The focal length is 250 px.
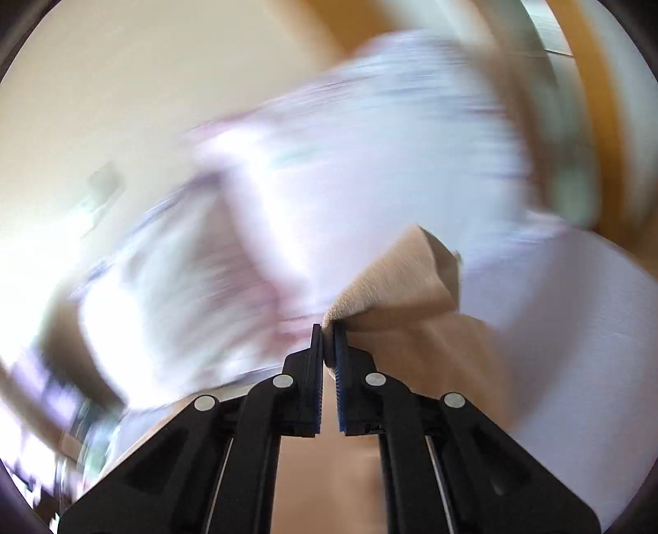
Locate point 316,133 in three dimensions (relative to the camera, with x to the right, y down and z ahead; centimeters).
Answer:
(-1.2, -17.3, 29.4)

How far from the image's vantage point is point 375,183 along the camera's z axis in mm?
282

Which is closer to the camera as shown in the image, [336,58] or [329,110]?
[329,110]

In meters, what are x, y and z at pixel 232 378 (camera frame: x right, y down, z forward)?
(-0.156, 0.186, 0.373)

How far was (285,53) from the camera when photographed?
1.189 feet

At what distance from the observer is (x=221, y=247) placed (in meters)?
0.372

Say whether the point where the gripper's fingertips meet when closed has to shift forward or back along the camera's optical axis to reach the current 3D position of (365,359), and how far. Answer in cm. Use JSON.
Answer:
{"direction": "back", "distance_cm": 4.1}

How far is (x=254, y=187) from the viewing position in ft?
1.137

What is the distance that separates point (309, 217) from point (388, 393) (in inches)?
10.57

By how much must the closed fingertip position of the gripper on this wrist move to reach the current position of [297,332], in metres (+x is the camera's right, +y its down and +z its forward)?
(-0.046, 0.065, 0.251)

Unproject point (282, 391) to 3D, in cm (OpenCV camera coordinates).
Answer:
(-1.3, 3.8, 7.0)

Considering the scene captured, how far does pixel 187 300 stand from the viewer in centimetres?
36.7

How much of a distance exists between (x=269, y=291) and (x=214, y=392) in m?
0.219

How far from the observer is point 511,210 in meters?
0.284

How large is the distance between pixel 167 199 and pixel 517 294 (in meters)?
0.556

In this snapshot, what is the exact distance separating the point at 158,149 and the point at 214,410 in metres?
0.549

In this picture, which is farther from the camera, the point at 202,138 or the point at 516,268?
the point at 202,138

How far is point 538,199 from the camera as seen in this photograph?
0.963 feet

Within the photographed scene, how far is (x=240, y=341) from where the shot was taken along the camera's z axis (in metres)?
0.370

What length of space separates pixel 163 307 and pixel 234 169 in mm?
263

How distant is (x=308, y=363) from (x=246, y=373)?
340mm

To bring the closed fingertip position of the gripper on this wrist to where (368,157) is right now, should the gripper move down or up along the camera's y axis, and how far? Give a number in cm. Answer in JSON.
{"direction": "up", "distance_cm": 16.7}

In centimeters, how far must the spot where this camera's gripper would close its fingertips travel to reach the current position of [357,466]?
18.5

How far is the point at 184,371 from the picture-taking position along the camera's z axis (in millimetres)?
371

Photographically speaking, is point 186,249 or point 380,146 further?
point 186,249
